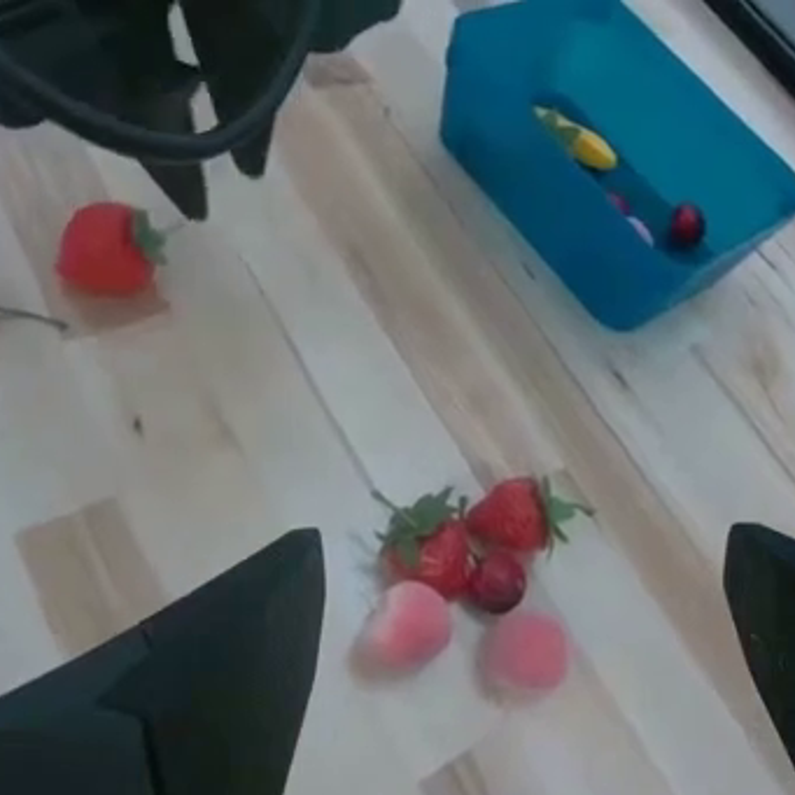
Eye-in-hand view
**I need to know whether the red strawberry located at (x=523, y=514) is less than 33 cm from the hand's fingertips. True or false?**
True.

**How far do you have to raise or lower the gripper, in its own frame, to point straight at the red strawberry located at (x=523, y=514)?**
Down 8.8 cm.

